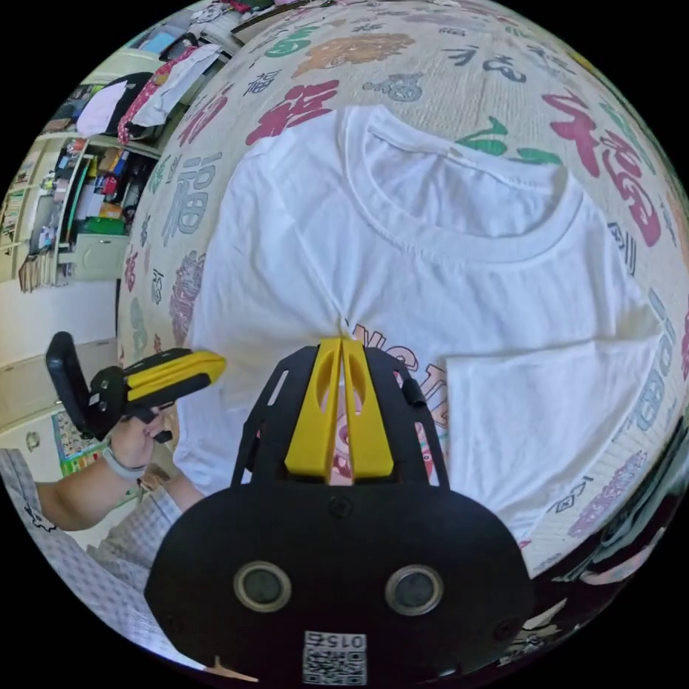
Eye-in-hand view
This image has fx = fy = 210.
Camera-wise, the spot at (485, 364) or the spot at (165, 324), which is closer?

The spot at (485, 364)

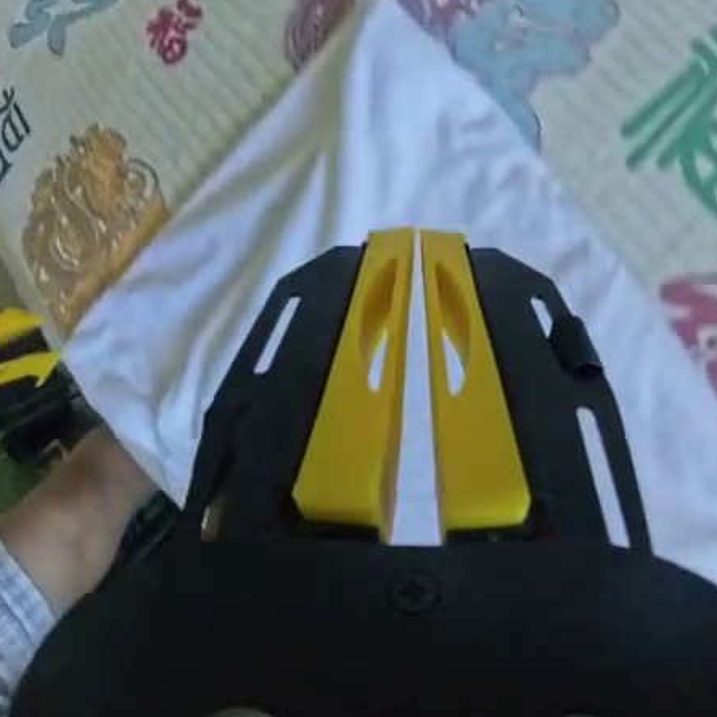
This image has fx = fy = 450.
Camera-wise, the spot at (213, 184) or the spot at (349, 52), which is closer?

The spot at (349, 52)

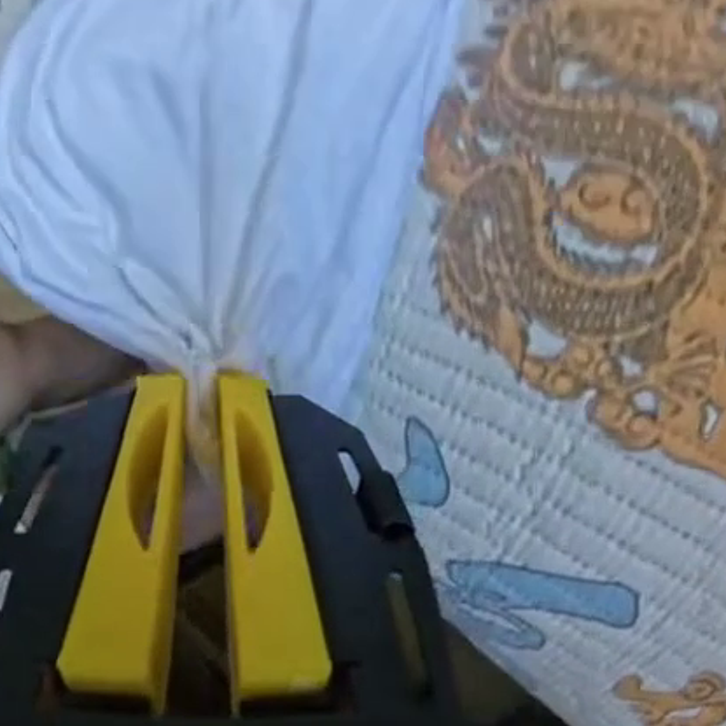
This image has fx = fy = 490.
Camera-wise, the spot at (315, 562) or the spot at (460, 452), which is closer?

The spot at (315, 562)

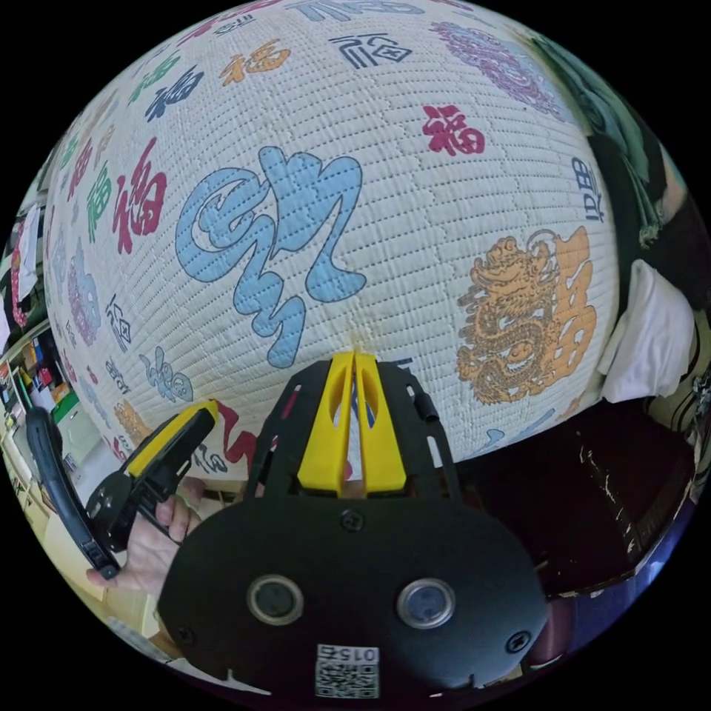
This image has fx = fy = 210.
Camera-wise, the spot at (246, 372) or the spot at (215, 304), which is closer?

The spot at (215, 304)

